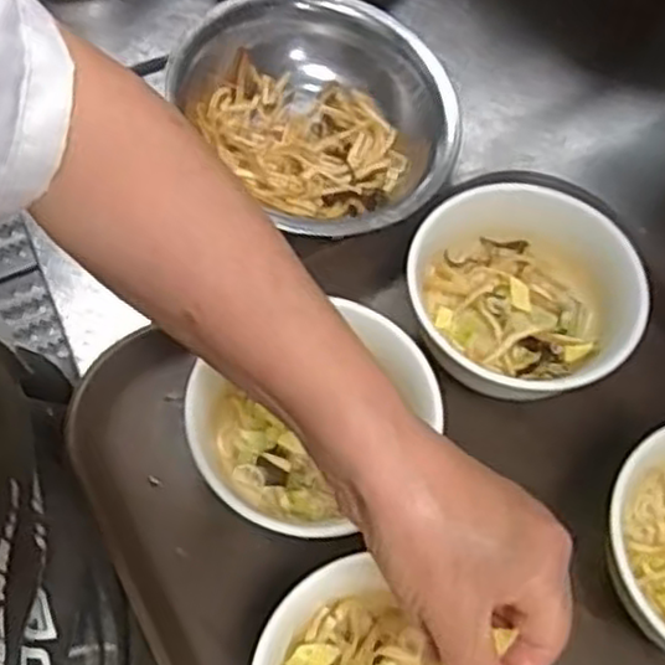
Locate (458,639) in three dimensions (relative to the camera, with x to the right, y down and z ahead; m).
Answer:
(0.044, 0.108, 0.310)

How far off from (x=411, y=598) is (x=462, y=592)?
1.8 cm

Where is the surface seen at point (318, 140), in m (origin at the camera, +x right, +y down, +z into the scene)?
(-0.011, -0.135, 0.608)

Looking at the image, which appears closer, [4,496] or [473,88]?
[4,496]

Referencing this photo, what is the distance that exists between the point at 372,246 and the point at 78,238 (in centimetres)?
25.1

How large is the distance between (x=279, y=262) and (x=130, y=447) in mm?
228

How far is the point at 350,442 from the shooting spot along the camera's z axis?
0.993 ft

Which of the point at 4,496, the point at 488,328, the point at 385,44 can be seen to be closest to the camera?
the point at 4,496

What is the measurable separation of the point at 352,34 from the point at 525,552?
430 millimetres

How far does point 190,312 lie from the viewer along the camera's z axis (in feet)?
1.051

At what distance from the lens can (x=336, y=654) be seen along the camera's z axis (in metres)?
0.424

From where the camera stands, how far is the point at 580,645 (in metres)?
0.476

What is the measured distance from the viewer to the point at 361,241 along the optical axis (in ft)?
1.800

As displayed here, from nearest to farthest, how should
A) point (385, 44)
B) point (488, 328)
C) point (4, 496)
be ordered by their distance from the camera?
1. point (4, 496)
2. point (488, 328)
3. point (385, 44)

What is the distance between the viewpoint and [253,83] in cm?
62.0

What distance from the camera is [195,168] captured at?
1.034 feet

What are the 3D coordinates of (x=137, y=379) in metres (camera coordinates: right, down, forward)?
(-0.119, 0.027, 0.515)

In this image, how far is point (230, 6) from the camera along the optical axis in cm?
59.8

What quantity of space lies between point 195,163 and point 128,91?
0.039 metres

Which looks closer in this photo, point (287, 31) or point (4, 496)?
point (4, 496)

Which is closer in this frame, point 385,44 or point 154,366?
point 154,366

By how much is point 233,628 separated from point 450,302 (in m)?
0.226

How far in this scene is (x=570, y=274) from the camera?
544mm
